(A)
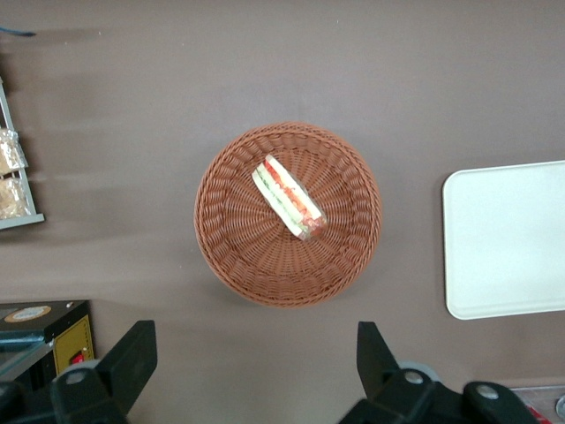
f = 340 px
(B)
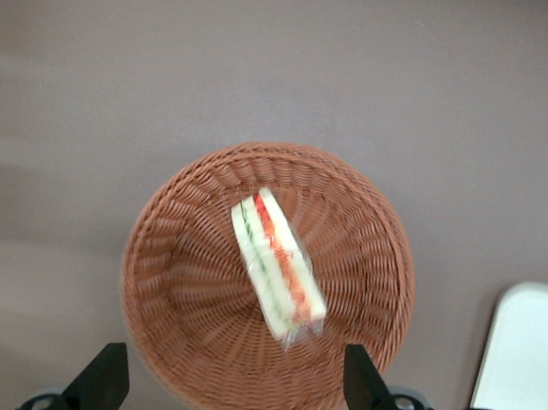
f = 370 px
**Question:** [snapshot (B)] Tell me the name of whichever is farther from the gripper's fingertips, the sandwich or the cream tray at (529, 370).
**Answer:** the cream tray

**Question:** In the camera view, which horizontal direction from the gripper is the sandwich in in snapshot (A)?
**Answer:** right

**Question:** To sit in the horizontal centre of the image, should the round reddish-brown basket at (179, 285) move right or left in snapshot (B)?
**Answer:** right

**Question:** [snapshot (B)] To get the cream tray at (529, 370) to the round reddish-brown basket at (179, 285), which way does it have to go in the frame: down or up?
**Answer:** up

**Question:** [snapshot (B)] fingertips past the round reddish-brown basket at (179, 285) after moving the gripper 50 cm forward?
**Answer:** yep

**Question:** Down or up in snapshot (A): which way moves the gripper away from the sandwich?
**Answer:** down

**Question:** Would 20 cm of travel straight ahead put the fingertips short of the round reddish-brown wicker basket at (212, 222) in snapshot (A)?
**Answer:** yep

